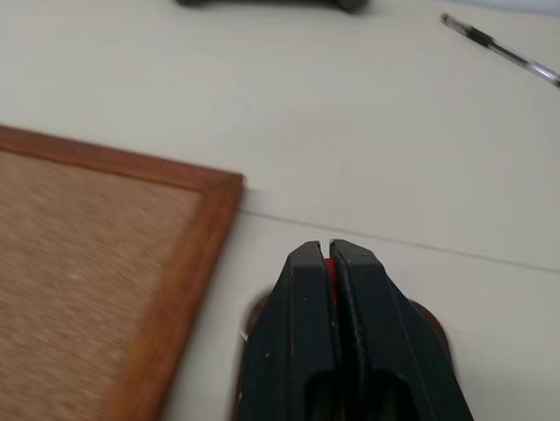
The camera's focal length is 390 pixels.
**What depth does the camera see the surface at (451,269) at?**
20.0 cm.

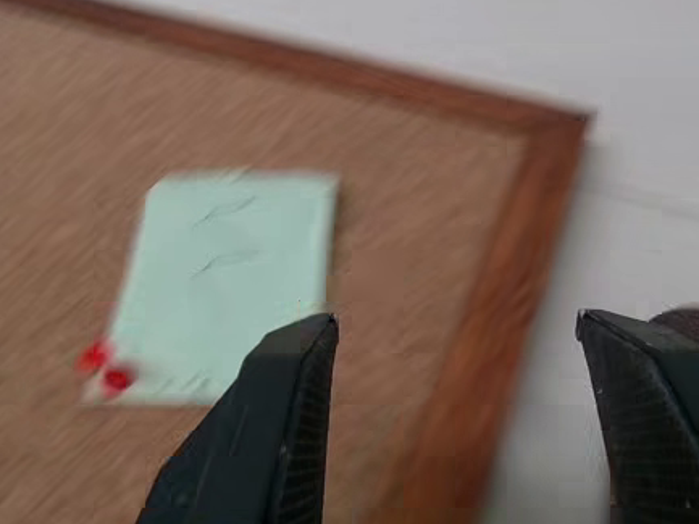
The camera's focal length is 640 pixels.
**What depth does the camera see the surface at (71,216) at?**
18.6 cm.

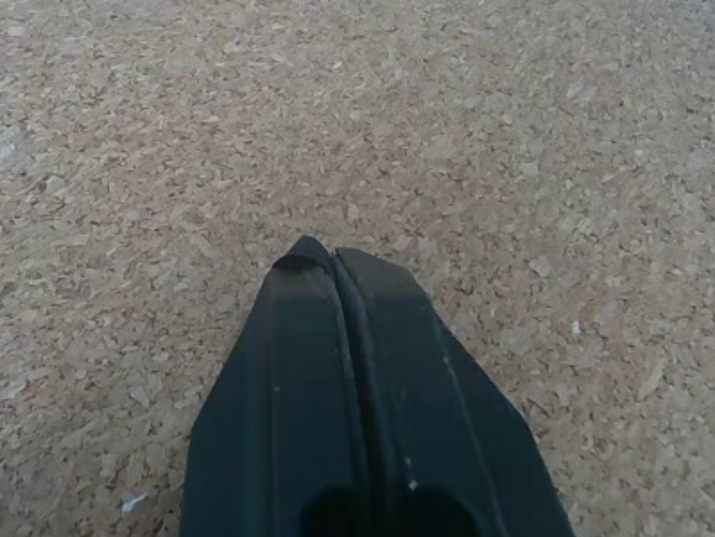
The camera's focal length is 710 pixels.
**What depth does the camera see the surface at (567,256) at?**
12.1 cm.

